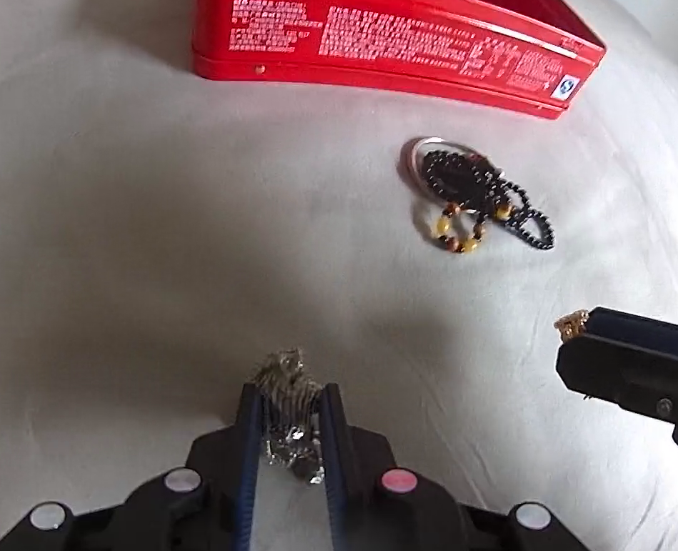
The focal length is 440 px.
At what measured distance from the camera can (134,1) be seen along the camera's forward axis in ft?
0.727

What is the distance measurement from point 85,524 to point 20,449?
65 mm

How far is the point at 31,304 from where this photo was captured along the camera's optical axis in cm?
12.4

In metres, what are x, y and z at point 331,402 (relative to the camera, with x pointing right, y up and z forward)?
(-0.002, -0.032, 0.107)

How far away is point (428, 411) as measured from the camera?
14.6 centimetres

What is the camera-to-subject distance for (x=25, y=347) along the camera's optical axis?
11.7 cm

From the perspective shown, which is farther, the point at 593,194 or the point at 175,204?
the point at 593,194

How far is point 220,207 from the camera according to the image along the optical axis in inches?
6.41

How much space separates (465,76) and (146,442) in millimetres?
236

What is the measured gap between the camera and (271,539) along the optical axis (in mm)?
113

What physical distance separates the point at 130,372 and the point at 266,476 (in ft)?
0.177

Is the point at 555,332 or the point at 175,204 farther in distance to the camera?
the point at 555,332

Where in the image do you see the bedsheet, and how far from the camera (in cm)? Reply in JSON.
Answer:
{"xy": [1, 253], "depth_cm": 12.9}

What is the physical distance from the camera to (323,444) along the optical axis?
0.100 metres

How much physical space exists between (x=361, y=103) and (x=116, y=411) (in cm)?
18.2

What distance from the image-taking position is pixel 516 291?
182 millimetres

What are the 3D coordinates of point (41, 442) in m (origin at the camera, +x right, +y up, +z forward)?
(-0.091, -0.052, 0.106)

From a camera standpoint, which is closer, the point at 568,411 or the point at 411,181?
the point at 568,411
